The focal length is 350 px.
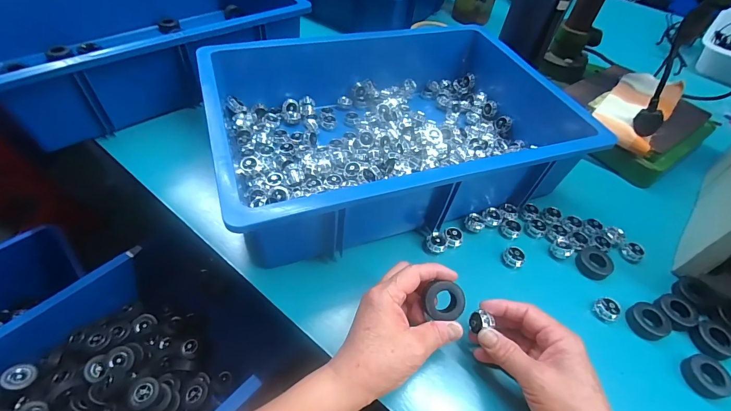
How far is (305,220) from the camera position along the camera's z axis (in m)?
0.31

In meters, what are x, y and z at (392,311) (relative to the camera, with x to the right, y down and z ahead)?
(0.022, 0.088, 0.289)

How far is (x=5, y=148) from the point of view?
1189 millimetres

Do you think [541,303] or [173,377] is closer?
[541,303]

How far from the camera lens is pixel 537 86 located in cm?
50.9

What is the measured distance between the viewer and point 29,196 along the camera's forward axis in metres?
1.32

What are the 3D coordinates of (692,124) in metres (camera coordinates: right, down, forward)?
(0.551, -0.136, 0.587)

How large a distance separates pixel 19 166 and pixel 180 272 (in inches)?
44.80

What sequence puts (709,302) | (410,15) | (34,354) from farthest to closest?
(410,15)
(34,354)
(709,302)

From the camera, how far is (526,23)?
0.56 m

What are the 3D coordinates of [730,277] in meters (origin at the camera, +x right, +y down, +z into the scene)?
(0.435, 0.086, 0.414)

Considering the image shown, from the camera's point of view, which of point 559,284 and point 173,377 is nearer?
point 559,284

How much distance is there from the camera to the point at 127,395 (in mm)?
451

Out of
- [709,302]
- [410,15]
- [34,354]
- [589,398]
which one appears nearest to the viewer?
[589,398]

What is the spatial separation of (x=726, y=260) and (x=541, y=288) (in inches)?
8.29

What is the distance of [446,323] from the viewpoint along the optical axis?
30.9 centimetres

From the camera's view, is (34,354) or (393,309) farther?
(34,354)

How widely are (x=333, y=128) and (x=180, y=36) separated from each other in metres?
0.24

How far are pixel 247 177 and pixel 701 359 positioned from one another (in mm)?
529

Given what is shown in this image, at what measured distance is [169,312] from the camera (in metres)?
0.58

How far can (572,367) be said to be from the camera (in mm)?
271

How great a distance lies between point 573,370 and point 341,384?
0.18 m

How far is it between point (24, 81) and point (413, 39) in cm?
54.8
